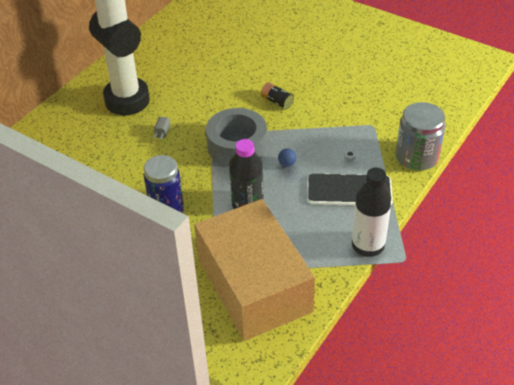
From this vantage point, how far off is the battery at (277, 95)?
about 1.60 m
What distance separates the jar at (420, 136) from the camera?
about 1.42 m
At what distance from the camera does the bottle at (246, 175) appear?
about 1.35 m
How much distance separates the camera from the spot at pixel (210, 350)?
about 1.23 m
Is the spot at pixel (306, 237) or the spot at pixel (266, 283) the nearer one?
the spot at pixel (266, 283)
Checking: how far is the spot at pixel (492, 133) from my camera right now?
about 2.63 m
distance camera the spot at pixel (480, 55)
about 1.72 m
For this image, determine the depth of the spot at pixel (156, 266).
about 0.73 m
